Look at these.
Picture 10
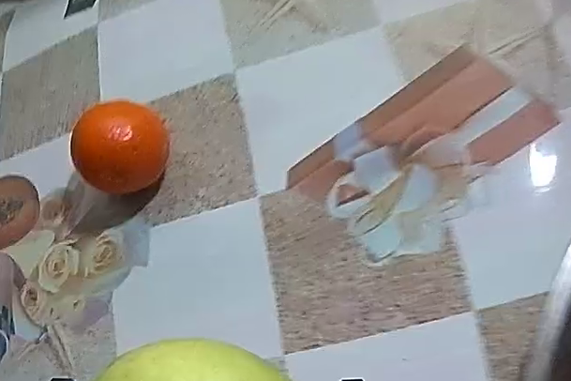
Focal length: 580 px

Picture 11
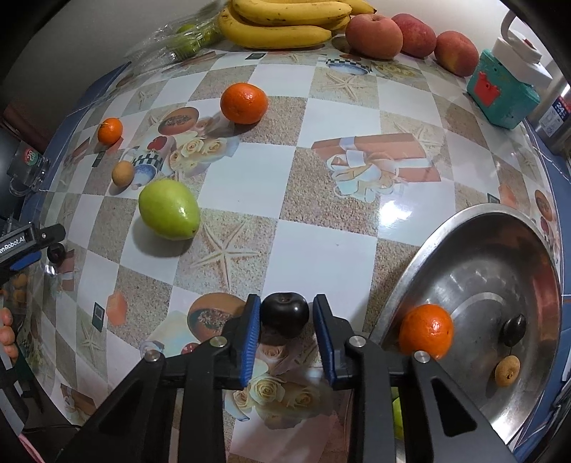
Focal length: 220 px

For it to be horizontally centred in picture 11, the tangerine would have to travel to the left.
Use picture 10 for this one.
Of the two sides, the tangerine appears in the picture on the left.
